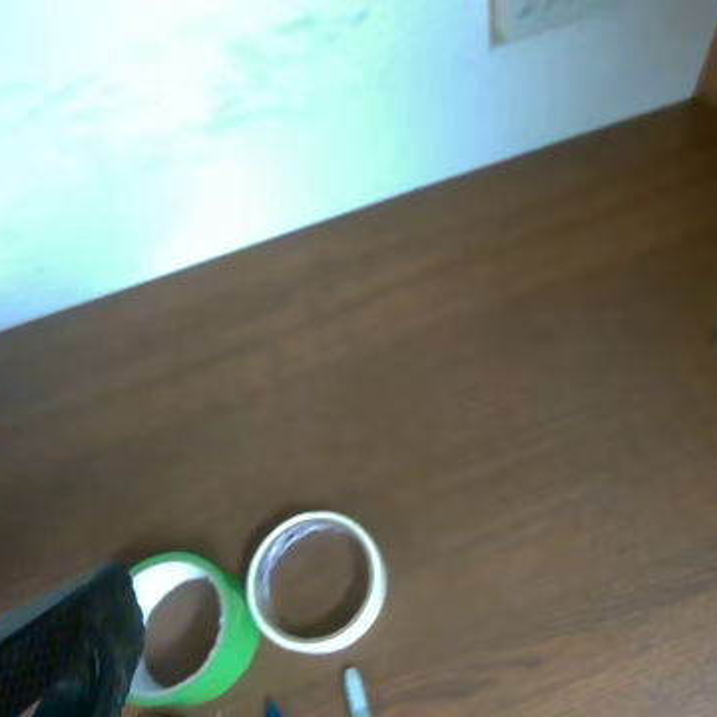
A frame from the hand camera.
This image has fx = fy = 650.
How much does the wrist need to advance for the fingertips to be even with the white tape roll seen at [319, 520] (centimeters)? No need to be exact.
30

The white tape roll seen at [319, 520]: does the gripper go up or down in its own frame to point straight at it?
down

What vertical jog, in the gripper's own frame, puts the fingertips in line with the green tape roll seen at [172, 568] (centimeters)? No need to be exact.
down 23

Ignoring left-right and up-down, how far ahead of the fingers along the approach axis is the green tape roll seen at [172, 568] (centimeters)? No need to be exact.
26

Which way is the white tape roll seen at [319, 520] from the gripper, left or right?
left

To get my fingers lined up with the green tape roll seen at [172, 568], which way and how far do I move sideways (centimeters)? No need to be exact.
left 19

